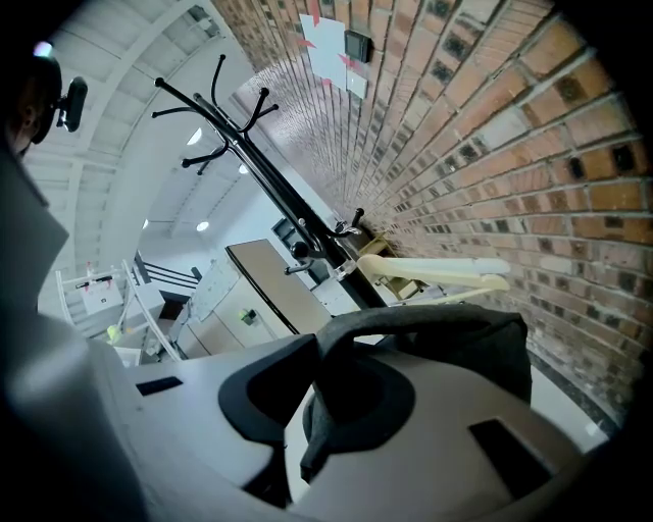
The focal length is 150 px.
### Let me know the depth of the spot at <194, 320>. (in centimeters)
Approximately 184 centimetres.

### Please verify whether the lens is less than 1000 centimetres from the spot at <267, 149>. True or false?
true

### What distance separates the spot at <314, 145> from the camera (centimeters)?
The depth is 123 centimetres.

### How much distance separates the camera from the spot at <425, 244> (centimeters)?
About 85 centimetres.

